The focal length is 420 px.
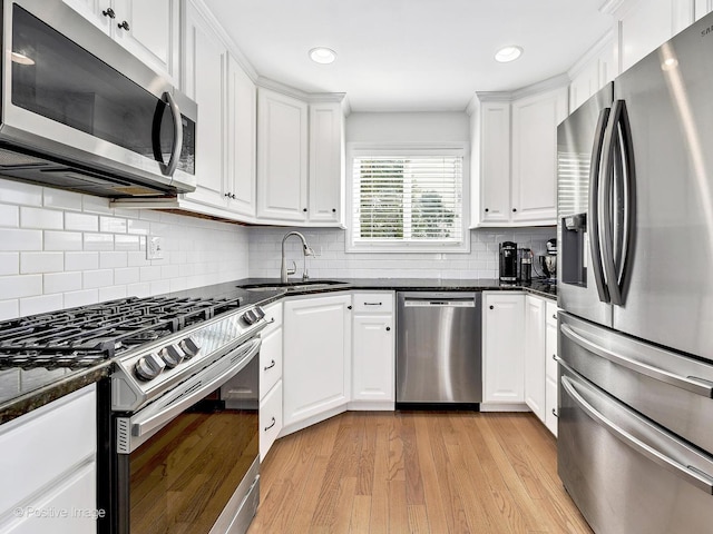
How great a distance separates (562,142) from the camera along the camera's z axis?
198 cm

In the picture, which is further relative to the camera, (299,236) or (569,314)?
(299,236)

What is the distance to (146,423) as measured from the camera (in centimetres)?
96

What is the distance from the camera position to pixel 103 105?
47.3 inches

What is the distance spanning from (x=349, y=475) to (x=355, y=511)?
0.99ft

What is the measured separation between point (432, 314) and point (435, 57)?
1684 mm

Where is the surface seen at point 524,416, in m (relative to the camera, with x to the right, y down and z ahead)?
(1.18, 1.06, 3.00)

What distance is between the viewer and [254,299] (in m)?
2.04

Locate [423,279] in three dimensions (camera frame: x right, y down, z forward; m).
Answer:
(0.56, 0.11, 3.53)

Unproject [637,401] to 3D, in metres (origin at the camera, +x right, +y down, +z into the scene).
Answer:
(0.92, 0.44, 1.39)

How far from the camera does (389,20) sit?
224 centimetres

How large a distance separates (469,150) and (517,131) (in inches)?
20.9

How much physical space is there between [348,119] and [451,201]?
45.2 inches

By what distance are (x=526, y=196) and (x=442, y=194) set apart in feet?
2.59

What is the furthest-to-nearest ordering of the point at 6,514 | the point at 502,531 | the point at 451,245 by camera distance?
the point at 451,245
the point at 502,531
the point at 6,514

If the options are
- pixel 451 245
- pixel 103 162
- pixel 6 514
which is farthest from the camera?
pixel 451 245

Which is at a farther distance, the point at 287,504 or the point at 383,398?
the point at 383,398

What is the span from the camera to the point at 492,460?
2.36 m

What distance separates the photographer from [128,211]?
1.96 metres

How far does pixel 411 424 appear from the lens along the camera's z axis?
9.32 feet

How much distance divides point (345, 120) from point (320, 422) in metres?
2.45

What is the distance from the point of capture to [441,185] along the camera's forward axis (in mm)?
3705

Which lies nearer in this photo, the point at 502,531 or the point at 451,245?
the point at 502,531
